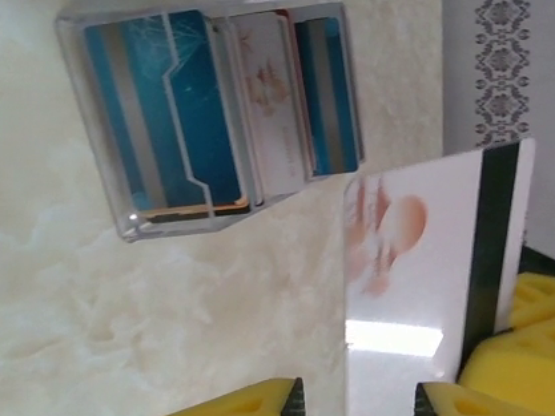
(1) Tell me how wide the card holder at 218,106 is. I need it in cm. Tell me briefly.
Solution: I'd put it at 13.5 cm.
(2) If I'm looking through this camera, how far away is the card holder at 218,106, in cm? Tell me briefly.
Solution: The depth is 23.2 cm.
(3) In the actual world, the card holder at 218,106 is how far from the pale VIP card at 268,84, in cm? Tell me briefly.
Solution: Approximately 3.8 cm.
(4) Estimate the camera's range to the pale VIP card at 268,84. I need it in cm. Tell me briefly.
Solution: I'd estimate 26.1 cm.
